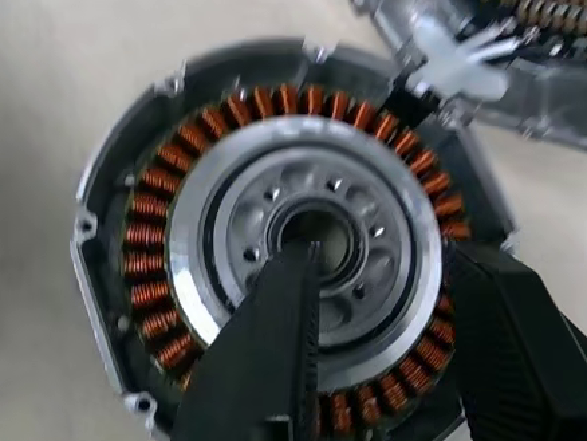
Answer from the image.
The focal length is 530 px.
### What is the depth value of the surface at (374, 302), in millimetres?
116 millimetres.

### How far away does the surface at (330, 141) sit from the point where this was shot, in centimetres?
12 centimetres.

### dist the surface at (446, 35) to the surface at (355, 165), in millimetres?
35 millimetres.

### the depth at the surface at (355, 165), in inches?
5 inches.

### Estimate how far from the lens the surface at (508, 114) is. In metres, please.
0.12 metres.

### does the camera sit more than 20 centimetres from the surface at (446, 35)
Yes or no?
No.

